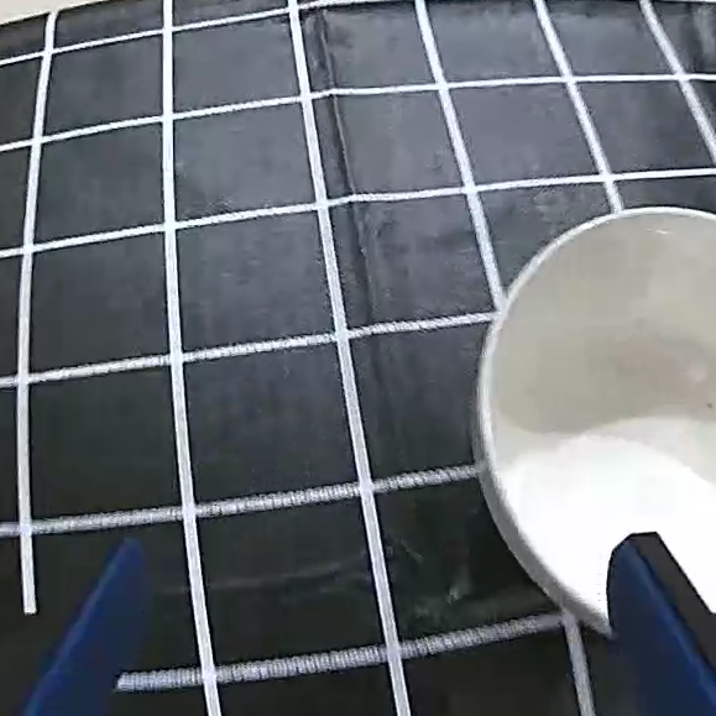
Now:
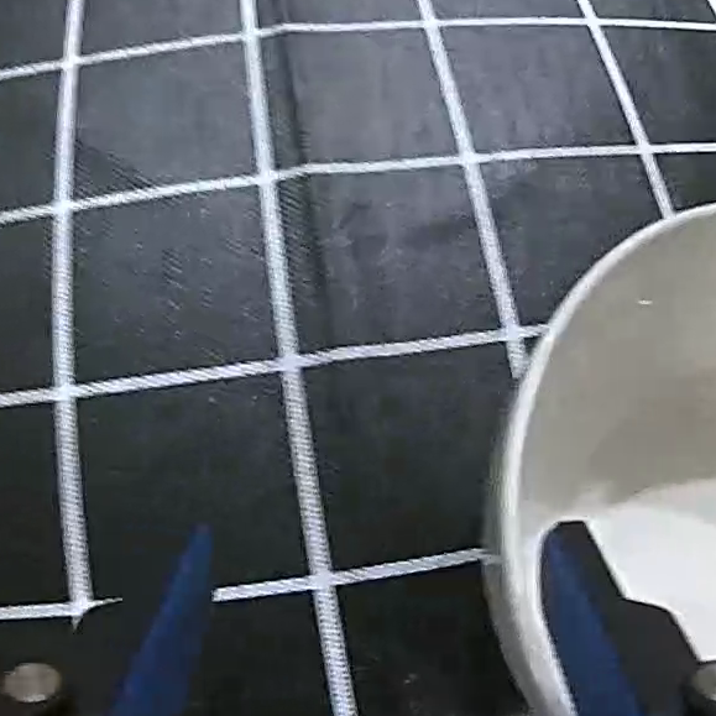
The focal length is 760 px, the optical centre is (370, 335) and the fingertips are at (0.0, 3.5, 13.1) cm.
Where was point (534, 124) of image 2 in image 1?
[521, 161]
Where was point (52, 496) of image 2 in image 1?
[168, 429]
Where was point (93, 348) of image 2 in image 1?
[195, 326]
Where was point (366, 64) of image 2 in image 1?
[393, 118]
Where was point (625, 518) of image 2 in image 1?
[584, 446]
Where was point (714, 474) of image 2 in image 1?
[653, 412]
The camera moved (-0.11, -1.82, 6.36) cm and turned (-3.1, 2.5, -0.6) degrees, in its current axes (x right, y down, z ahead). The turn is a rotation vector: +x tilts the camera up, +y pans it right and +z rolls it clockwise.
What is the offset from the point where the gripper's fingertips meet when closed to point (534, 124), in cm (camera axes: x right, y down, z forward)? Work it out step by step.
Match in image 1: (521, 161)
Lens distortion: small
With the camera's turn undone = (521, 161) rotated by (3.1, -2.5, 0.6) degrees = (491, 120)
Disparity in x = 491 − 534 = -43 px
Pixels from centre = 491 − 370 = 121 px
Depth = (focal length × move right − pixels from centre × move ahead) ÷ disparity = (760 × (-0.11) − 121 × 6.36) ÷ (-43) = (-83.6 − 769.56) ÷ (-43) = -853.16 ÷ (-43) = 19.8 cm
Right of the camera ≈ 4.5 cm
Down from the camera ≈ -5.8 cm
From the fingertips = (right, down, depth) − fingertips = (4.5, -5.8, 19.8) − (0.0, 3.5, 13.1) = (4.5, -9.3, 6.7) cm
Between the fingers? no
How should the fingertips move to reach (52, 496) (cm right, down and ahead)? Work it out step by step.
Match in image 1: (168, 429)
Lens distortion: too large to triangulate
Depth by eye ≈ 14.9 cm
Right of the camera ≈ -6.8 cm
Down from the camera ≈ 3.4 cm
From the fingertips = (right, down, depth) − fingertips = (-6.8, 3.4, 14.9) − (0.0, 3.5, 13.1) = (-6.8, -0.1, 1.8) cm
Between the fingers? no
